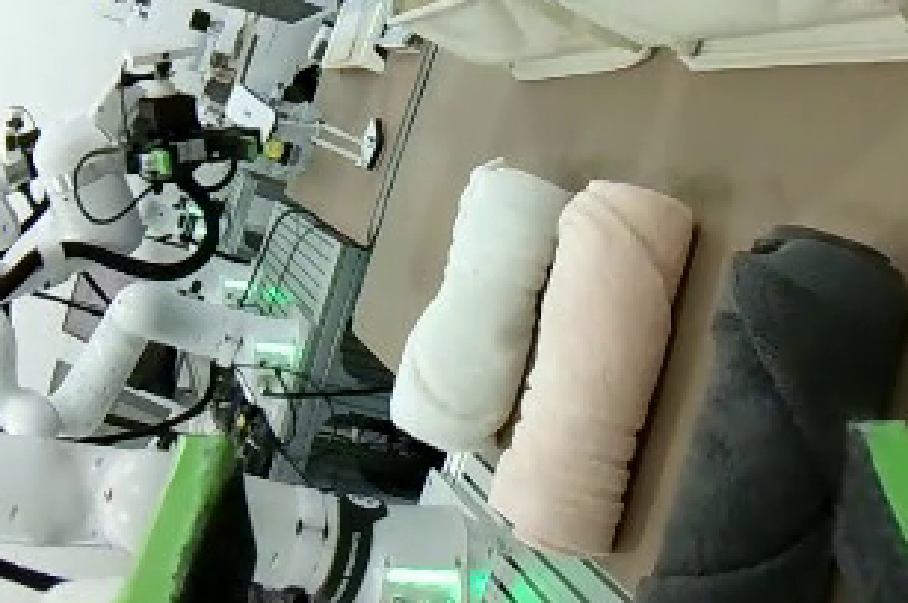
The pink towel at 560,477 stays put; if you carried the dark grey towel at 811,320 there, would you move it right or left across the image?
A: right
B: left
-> B
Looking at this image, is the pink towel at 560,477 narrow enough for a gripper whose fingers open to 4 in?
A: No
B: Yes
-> B
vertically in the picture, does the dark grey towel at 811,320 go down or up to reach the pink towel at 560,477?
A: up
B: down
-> B
